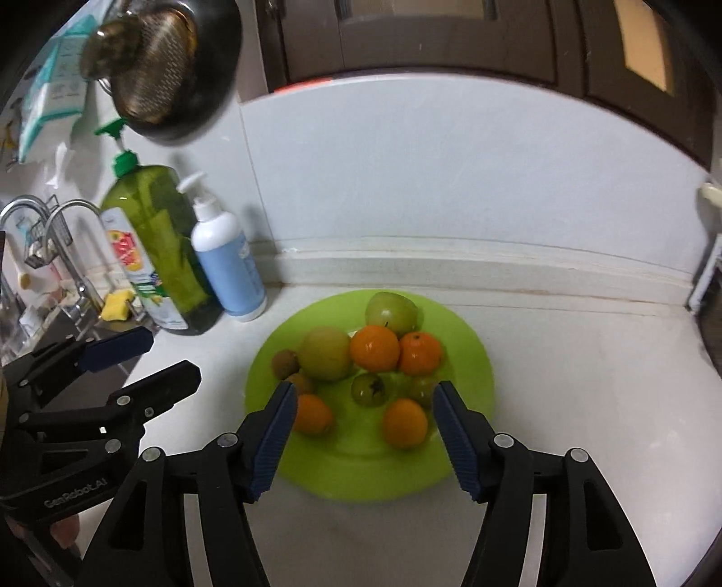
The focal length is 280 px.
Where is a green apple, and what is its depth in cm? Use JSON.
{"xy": [391, 312], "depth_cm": 25.0}
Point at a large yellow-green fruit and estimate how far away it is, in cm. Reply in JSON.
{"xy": [325, 352], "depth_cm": 22.6}
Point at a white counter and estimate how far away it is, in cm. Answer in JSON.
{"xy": [564, 361], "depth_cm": 23.4}
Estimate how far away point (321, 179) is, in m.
0.28
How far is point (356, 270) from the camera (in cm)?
34.2
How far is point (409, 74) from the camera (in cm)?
19.3
